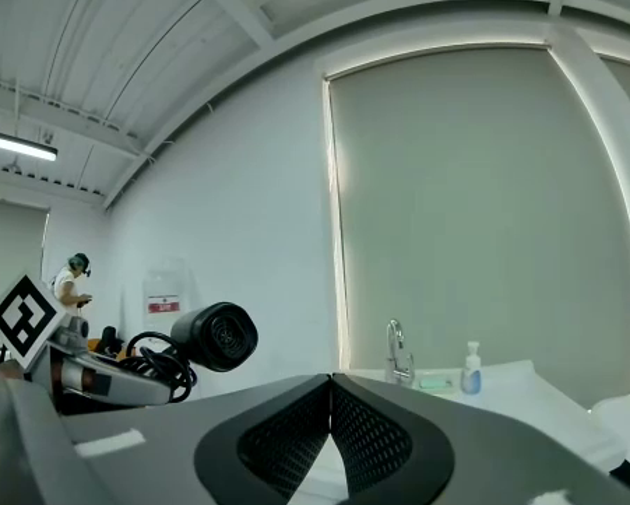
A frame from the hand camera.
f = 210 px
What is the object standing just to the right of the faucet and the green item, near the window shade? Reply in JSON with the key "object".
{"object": "pump bottle"}
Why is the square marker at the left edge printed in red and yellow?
It's actually black and white.
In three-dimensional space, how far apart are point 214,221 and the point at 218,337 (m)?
Approximately 1.263 m.
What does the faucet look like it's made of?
Shiny metal, probably chrome-plated.
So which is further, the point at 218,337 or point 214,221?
That's point 214,221.
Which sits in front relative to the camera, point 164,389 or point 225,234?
Going with point 164,389.
